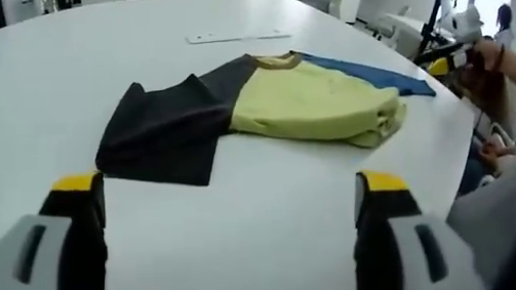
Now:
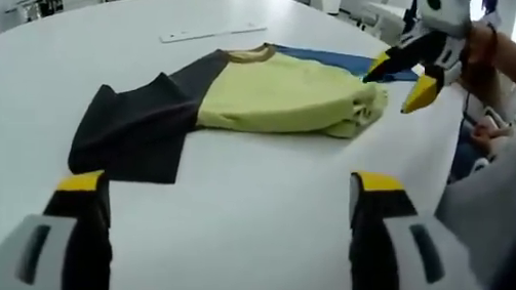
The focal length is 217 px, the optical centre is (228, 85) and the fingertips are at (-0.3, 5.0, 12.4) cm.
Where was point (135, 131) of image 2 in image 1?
[168, 132]
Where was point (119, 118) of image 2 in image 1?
[151, 117]
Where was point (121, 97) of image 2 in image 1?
[151, 97]
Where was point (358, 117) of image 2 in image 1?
[381, 128]
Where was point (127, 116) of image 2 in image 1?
[160, 116]
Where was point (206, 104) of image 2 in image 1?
[239, 108]
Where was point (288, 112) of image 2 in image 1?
[316, 120]
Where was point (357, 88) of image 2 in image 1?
[381, 100]
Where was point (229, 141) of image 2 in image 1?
[260, 146]
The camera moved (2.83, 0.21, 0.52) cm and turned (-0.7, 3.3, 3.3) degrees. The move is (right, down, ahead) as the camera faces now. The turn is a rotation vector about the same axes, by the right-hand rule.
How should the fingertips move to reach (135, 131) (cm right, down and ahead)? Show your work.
Same point in image 1: (168, 132)
Lens distortion: too large to triangulate
Estimated depth ≈ 23.7 cm
Right of the camera ≈ -11.0 cm
Down from the camera ≈ 5.5 cm
Offset = (right, down, depth) - fingertips = (-11.0, 5.5, 23.7) - (-0.3, 5.0, 12.4) = (-10.7, 0.5, 11.3) cm
Would closing now pinch that exact spot? no
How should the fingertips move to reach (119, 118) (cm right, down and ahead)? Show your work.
Same point in image 1: (151, 117)
Lens distortion: too large to triangulate
Estimated depth ≈ 25.2 cm
Right of the camera ≈ -14.1 cm
Down from the camera ≈ 4.2 cm
Offset = (right, down, depth) - fingertips = (-14.1, 4.2, 25.2) - (-0.3, 5.0, 12.4) = (-13.8, -0.8, 12.8) cm
Would closing now pinch that exact spot? no
